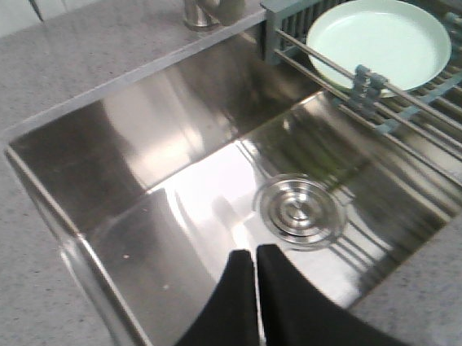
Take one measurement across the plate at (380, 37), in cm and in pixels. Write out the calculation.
Physical size ≈ 18.0 cm
Endpoints: (318, 17), (447, 60)
Size in pixels = sqrt((447 - 318)^2 + (60 - 17)^2) = 136 px
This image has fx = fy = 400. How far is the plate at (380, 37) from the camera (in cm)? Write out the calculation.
Distance from the camera = focal length * physical size / size in pixels = 400 * 18.0 / 136 = 52.9 cm
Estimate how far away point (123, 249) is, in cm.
54.3
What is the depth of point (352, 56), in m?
0.554
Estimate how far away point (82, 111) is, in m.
0.452
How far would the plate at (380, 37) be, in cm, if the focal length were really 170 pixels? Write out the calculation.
Distance from the camera = focal length * physical size / size in pixels = 170 * 18.0 / 136 = 22.5 cm
